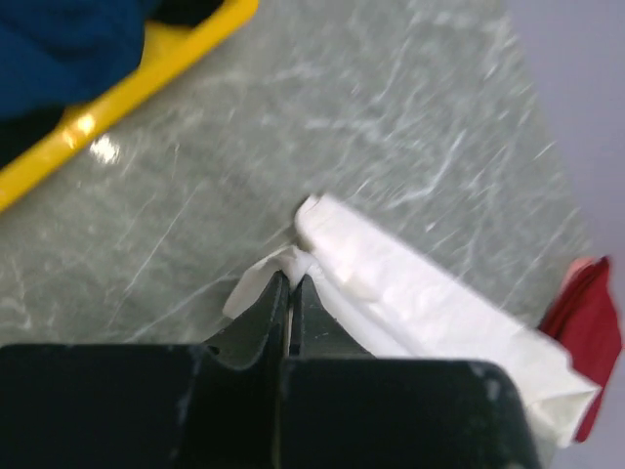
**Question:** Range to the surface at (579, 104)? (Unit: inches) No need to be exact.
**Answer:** ~21 inches

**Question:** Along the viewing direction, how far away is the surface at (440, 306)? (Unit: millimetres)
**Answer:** ~467 millimetres

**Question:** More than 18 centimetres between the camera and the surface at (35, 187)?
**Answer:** Yes

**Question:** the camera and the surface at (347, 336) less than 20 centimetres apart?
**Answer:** Yes

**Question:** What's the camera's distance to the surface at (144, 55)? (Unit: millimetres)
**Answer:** ~250 millimetres

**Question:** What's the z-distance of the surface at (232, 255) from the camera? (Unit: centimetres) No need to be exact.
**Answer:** ~31 centimetres

